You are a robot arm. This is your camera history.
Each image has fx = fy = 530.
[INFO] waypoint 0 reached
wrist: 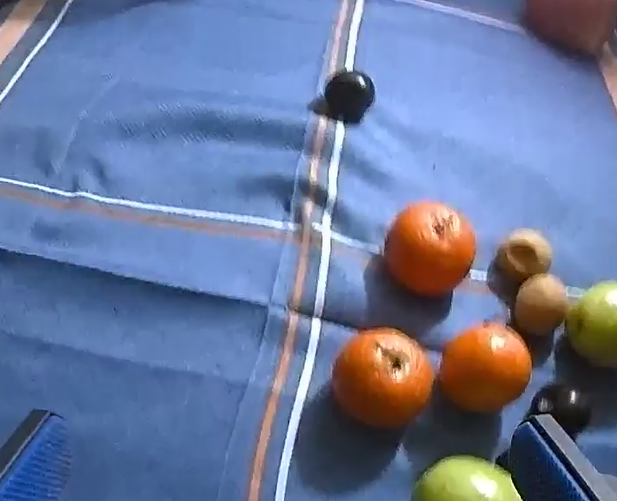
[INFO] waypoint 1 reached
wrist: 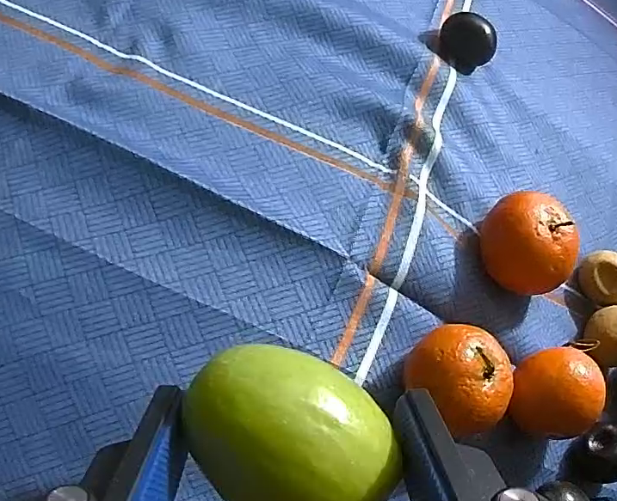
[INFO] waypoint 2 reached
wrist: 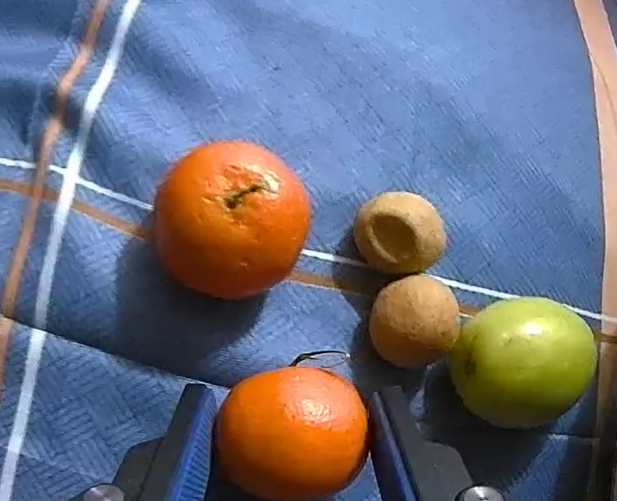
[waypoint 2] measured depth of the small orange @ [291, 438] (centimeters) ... 10.7
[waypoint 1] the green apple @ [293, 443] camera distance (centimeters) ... 9.4
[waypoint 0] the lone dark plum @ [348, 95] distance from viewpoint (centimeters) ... 27.5
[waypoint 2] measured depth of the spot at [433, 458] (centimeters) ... 8.9
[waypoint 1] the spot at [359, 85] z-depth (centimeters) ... 20.7
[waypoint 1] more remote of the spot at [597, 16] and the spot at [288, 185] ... spot at [597, 16]
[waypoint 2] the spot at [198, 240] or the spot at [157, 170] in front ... spot at [198, 240]
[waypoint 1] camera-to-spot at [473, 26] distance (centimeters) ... 22.2
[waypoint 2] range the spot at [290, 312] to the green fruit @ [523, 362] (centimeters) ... 6.7
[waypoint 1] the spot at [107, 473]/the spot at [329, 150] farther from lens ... spot at [329, 150]
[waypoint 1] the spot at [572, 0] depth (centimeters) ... 29.6
